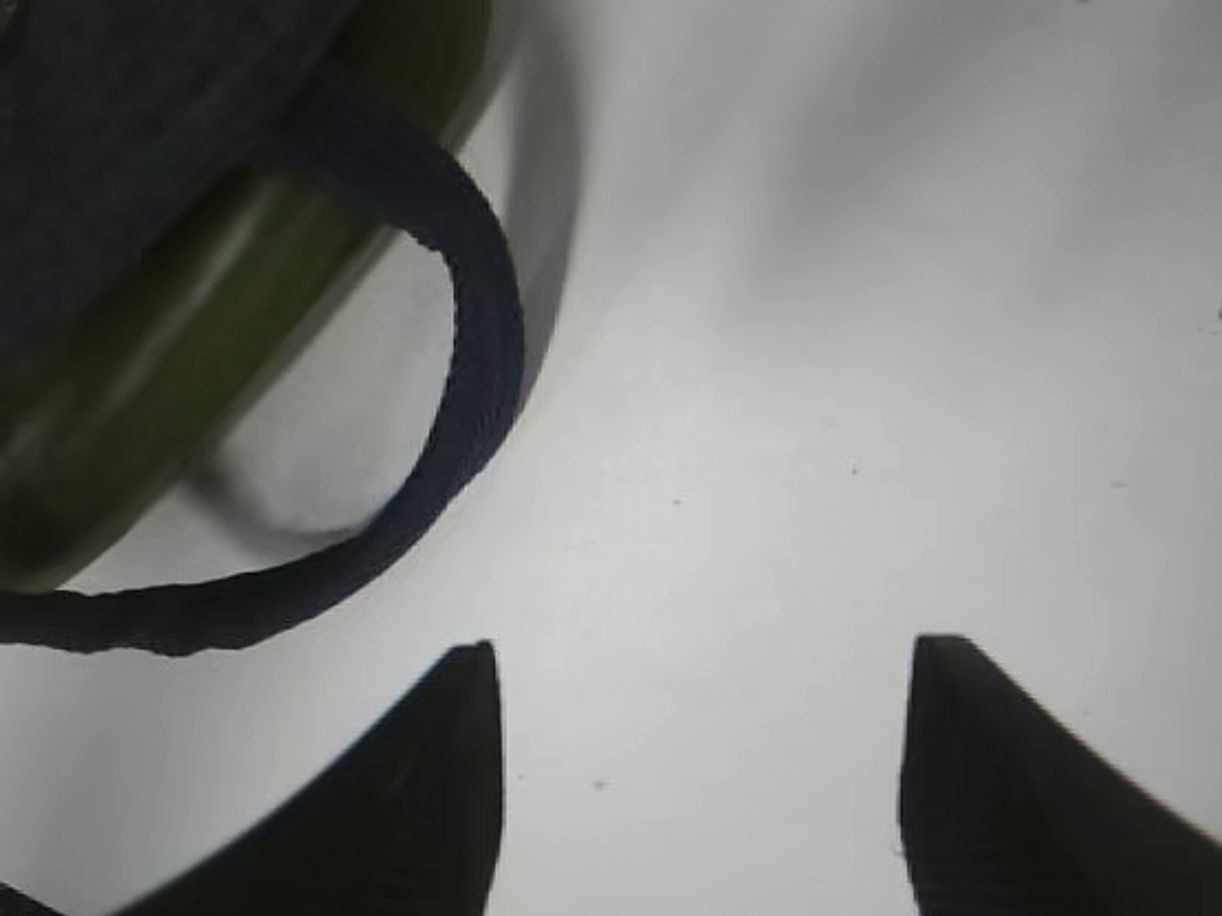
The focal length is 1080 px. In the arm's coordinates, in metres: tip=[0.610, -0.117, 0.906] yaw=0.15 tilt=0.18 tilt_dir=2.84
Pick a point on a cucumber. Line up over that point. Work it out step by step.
Cucumber: pixel (199, 329)
Where the gripper would land: (776, 432)
Gap right in the picture ≈ -0.100 m
Gap up in the picture ≈ 0.025 m
Picture right, in the arm's axes = (cos(yaw), sin(yaw)) = (cos(0.15), sin(0.15)) = (0.989, 0.149)
Picture up, in the arm's axes = (-sin(yaw), cos(yaw)) = (-0.149, 0.989)
Move = gap right × picture right + gap up × picture up = -0.100 × (0.989, 0.149) + 0.025 × (-0.149, 0.989) = (-0.103, 0.010) m
Goal = tip + move = (0.610, -0.117) + (-0.103, 0.010) = (0.507, -0.107) m
Distance to move = √((-0.103)² + 0.010²) = 0.103 m
Lined up to begin with (within 0.02 m)? 0.103 ≥ 0.02, so no
